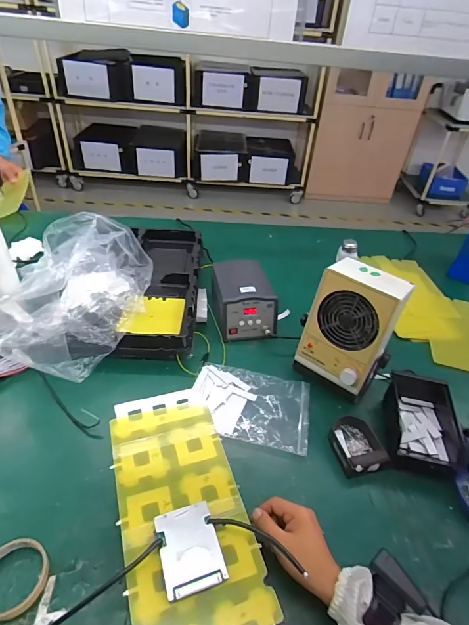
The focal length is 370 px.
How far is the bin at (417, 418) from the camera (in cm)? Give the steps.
Edge pixels: (421, 376), (421, 473)
Real span ≈ 18.2 cm
Span in the image = 473 − 376 = 97 px
Distance from the camera = focal length × real span / span in the image = 370 × 18.2 / 97 = 69.4 cm
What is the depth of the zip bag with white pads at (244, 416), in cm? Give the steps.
Edge pixels: (193, 390), (309, 415)
Real span ≈ 23.5 cm
Span in the image = √((309 − 193)² + (415 − 390)²) = 119 px
Distance from the camera = focal length × real span / span in the image = 370 × 23.5 / 119 = 73.1 cm
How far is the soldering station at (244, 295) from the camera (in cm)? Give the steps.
Edge pixels: (244, 259), (244, 340)
Real span ≈ 19.7 cm
Span in the image = 340 − 259 = 81 px
Distance from the camera = focal length × real span / span in the image = 370 × 19.7 / 81 = 90.0 cm
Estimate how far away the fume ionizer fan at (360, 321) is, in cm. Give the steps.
Edge pixels: (375, 267), (330, 384)
Real span ≈ 24.5 cm
Span in the image = √((375 − 330)² + (384 − 267)²) = 125 px
Distance from the camera = focal length × real span / span in the image = 370 × 24.5 / 125 = 72.5 cm
